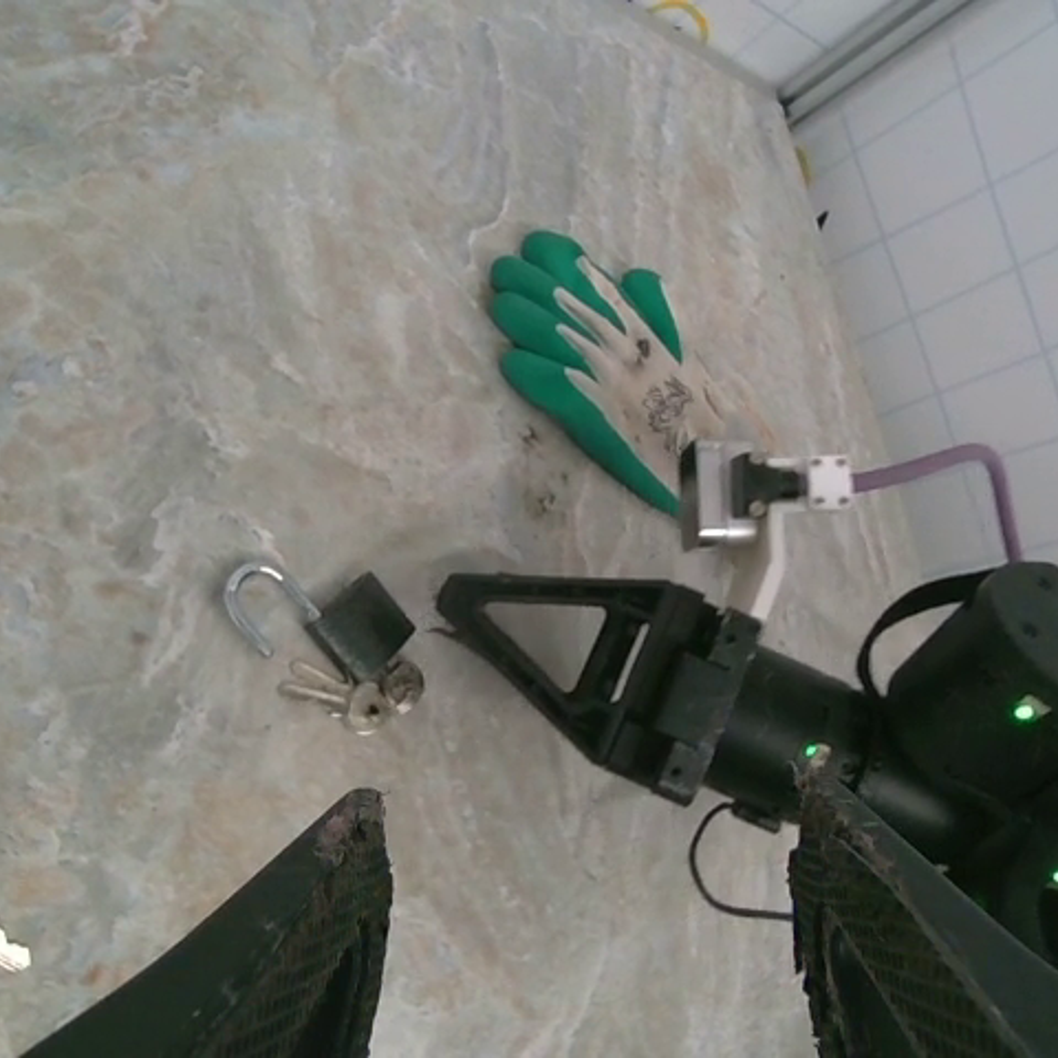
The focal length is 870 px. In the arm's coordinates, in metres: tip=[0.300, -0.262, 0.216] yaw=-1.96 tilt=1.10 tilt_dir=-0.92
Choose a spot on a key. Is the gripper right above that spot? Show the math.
Key: at (366, 697)
Where the gripper would land: (54, 873)
Gap right in the image ≈ 0.088 m
Gap up in the image ≈ 0.061 m
Image right, in the arm's axes = (cos(yaw), sin(yaw)) = (cos(-1.96), sin(-1.96)) = (-0.379, -0.925)
Image up, in the arm's axes = (-sin(yaw), cos(yaw)) = (0.925, -0.379)
Move = gap right × image right + gap up × image up = 0.088 × (-0.379, -0.925) + 0.061 × (0.925, -0.379) = (0.023, -0.105) m
Target = tip + move = (0.300, -0.262) + (0.023, -0.105) = (0.323, -0.367) m
Distance to move = √(0.023² + (-0.105)²) = 0.107 m
Lined up (within 0.02 m)? 0.107 ≥ 0.02, so no
